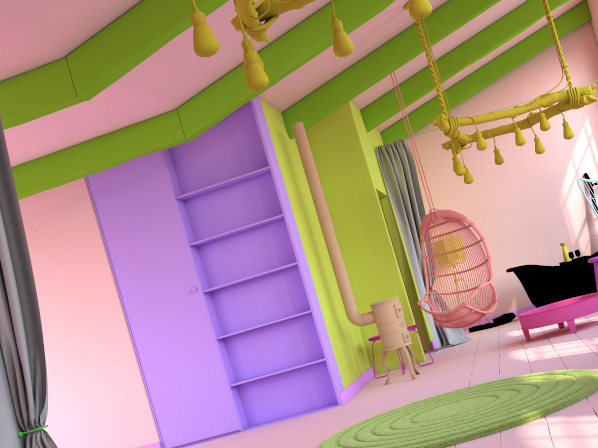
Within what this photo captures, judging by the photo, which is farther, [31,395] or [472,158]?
[472,158]

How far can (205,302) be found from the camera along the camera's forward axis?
27.9 feet

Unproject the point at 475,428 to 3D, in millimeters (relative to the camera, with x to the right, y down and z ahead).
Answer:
(971, 1123, 4803)

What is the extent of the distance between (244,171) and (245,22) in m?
4.28

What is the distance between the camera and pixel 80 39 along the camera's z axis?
5722 mm

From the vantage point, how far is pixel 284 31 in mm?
7554

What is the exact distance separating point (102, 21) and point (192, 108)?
212 centimetres

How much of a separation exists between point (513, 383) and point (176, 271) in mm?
3713

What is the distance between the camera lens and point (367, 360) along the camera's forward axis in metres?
10.2

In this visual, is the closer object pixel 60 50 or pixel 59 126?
pixel 60 50

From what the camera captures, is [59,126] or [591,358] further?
[59,126]

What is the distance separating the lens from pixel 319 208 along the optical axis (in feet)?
29.7

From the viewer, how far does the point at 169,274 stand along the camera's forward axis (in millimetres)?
8559

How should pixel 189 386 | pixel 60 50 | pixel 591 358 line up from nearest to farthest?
1. pixel 60 50
2. pixel 591 358
3. pixel 189 386

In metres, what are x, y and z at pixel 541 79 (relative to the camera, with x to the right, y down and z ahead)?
(3.56, -2.11, 13.20)

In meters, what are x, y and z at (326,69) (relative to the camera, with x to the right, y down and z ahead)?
(0.28, -1.56, 9.16)

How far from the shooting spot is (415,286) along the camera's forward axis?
38.7 ft

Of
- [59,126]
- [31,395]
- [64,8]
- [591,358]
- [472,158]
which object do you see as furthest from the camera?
[472,158]

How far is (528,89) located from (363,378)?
5.85 meters

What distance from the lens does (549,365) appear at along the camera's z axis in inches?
269

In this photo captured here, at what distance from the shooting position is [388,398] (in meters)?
7.70

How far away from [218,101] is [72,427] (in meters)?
3.61

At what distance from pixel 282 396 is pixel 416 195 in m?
4.14
